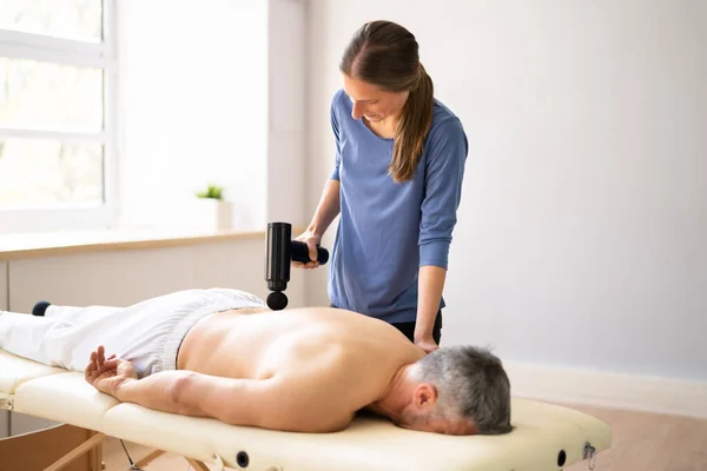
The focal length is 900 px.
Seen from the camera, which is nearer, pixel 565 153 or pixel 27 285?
pixel 27 285

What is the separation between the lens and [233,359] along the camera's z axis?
191 centimetres

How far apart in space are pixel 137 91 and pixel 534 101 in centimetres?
186

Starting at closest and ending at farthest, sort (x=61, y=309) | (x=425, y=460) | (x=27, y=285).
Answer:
(x=425, y=460)
(x=61, y=309)
(x=27, y=285)

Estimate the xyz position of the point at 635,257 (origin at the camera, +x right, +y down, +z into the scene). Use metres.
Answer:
(1.19, 0.09, 3.79)

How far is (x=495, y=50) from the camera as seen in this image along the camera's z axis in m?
4.00

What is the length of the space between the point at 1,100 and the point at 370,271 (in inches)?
90.4

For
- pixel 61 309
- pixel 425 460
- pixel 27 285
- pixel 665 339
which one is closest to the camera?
pixel 425 460

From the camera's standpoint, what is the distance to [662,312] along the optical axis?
3.75 metres

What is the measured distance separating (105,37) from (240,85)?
2.24 ft

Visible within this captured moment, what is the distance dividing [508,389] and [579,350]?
2.39 metres

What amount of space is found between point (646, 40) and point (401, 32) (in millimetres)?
2161

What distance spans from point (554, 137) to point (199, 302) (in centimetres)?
222

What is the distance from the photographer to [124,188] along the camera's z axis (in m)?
4.30

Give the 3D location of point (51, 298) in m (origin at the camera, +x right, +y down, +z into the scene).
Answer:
(-1.02, 0.21, 3.02)

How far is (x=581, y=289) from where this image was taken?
153 inches

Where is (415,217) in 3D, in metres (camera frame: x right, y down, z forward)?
(0.14, -0.04, 2.09)

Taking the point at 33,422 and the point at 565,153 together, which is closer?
the point at 33,422

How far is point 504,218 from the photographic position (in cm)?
403

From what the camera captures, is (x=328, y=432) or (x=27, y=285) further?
(x=27, y=285)

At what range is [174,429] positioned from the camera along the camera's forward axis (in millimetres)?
1667

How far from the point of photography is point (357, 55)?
189 cm

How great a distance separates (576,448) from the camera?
5.53 ft
